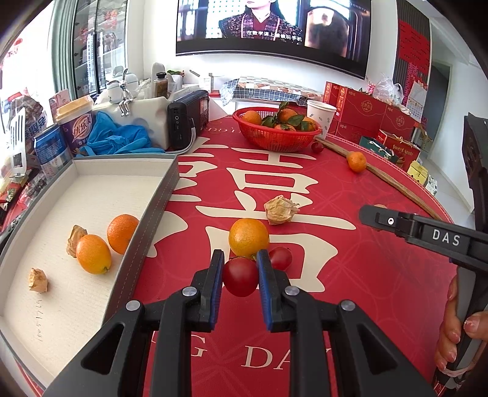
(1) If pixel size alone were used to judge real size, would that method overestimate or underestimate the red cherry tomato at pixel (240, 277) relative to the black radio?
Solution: overestimate
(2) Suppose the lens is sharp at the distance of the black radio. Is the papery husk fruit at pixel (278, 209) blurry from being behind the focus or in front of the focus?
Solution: in front of the focus
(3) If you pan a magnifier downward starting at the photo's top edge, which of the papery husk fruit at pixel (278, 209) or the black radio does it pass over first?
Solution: the black radio
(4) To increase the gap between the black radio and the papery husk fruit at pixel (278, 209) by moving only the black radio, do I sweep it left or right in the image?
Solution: left
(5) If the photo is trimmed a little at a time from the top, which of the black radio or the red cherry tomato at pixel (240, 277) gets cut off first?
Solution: the black radio
